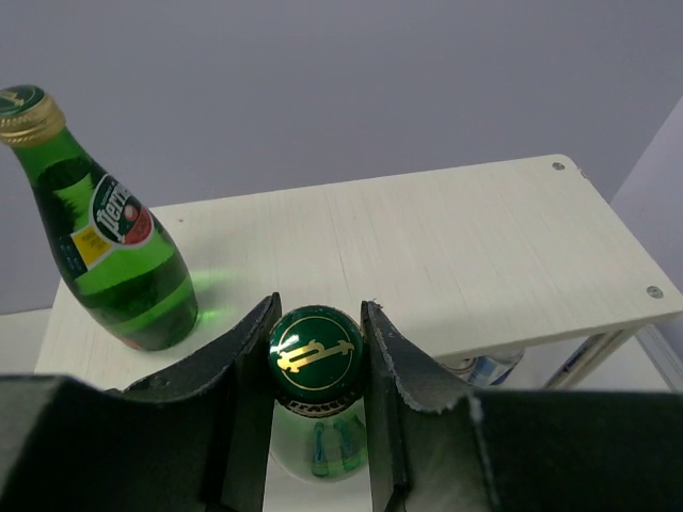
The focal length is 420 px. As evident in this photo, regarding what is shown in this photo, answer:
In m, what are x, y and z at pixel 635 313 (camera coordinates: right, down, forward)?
(0.232, 0.043, 0.325)

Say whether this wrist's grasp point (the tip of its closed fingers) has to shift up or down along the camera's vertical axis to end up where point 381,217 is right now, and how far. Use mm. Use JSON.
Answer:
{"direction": "up", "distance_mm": 57}

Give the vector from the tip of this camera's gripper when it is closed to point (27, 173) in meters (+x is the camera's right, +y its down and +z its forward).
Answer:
(-0.145, -0.059, 0.050)

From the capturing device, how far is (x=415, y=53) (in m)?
0.50

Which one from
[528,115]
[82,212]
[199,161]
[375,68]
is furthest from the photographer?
[528,115]

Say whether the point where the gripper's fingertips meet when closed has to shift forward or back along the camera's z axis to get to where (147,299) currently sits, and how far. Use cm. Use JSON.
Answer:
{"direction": "forward", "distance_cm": 11.3}

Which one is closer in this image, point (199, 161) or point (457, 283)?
point (457, 283)

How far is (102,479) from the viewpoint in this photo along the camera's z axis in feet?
0.10

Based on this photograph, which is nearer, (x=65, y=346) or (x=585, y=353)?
(x=65, y=346)

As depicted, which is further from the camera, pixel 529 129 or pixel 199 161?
pixel 529 129

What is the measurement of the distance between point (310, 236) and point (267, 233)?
0.04m

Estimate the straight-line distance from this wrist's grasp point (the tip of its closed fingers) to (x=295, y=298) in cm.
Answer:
19.2

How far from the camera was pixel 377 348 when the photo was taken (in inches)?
4.18

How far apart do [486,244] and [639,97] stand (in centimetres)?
46.5

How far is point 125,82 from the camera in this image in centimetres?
46.7

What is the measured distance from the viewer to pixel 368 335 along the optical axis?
127mm

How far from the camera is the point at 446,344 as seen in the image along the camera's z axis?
312 mm

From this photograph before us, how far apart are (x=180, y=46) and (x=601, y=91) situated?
0.57 metres

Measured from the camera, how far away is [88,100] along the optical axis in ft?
1.55

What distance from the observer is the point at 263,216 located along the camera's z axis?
0.40 metres

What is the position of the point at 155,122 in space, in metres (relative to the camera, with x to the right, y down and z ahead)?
(-0.226, -0.168, 0.508)

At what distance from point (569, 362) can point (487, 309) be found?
19.4 cm

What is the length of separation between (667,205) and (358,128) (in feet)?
1.78

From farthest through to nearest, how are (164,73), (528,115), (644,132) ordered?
(644,132)
(528,115)
(164,73)

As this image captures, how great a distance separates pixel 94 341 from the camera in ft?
1.03

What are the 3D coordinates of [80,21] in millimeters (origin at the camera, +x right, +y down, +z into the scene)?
(-260, -238, 414)

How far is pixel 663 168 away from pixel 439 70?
1.469ft
